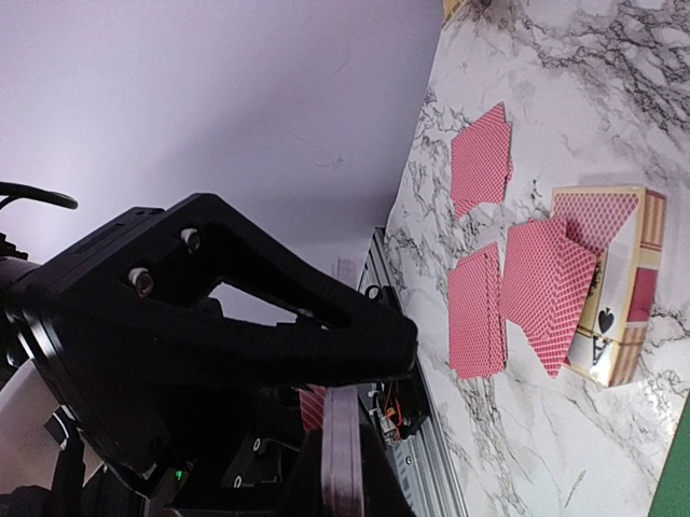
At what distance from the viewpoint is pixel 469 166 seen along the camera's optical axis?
308mm

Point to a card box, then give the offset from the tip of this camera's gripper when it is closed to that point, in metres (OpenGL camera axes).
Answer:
(620, 312), offset (0.123, 0.027, -0.034)

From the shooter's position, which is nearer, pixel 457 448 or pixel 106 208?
pixel 457 448

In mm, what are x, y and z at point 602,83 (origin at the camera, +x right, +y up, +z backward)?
(150, 97, -157)

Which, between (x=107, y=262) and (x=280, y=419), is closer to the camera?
(x=107, y=262)

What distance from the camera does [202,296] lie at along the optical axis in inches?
4.00

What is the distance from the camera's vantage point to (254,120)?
0.467 metres

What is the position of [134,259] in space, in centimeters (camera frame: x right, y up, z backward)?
(-4.8, -0.1, -7.9)

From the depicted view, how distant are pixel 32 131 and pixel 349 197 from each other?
20.37 inches

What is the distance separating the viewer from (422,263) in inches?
15.80

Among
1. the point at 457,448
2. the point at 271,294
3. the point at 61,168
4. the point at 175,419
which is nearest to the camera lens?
the point at 271,294

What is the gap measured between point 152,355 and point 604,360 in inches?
6.84

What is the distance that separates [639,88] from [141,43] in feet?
1.661

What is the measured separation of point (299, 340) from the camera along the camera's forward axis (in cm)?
7.4

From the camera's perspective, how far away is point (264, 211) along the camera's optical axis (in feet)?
1.839

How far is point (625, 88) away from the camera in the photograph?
0.461ft

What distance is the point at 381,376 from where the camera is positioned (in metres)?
0.075

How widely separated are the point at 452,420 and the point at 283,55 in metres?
0.447
